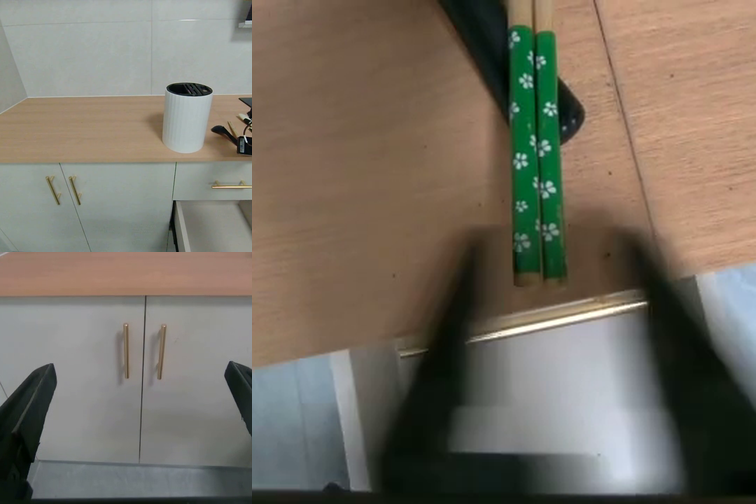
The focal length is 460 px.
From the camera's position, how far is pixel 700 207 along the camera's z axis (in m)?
0.153

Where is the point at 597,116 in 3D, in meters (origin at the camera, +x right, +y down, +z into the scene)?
(0.033, -0.048, 0.159)

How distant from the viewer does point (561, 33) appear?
161 mm

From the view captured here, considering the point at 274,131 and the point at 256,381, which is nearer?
the point at 274,131

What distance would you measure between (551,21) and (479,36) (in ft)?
0.079

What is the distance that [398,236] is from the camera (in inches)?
6.15

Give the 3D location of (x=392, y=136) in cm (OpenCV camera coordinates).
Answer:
(-3.9, -4.1, 16.3)

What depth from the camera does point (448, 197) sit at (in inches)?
6.20

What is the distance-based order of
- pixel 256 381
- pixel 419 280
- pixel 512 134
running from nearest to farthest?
pixel 512 134, pixel 419 280, pixel 256 381

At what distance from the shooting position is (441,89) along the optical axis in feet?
0.543

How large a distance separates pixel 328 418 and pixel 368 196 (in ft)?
2.952

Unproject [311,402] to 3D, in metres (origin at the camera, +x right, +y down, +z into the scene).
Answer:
(-0.388, 0.304, 0.932)

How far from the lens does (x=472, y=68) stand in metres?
0.166

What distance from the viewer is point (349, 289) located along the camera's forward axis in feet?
0.507

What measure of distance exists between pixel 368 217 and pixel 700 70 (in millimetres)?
126

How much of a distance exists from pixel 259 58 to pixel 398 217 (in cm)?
8.3

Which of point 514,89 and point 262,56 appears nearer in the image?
point 514,89

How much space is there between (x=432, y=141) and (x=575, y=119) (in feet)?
0.172

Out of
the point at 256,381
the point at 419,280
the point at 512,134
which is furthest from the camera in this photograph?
the point at 256,381

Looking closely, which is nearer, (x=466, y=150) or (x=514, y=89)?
(x=514, y=89)

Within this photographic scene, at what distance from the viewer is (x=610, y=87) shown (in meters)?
0.161

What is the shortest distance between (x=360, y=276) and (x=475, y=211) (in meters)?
0.044

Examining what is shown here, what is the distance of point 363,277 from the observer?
0.155 meters
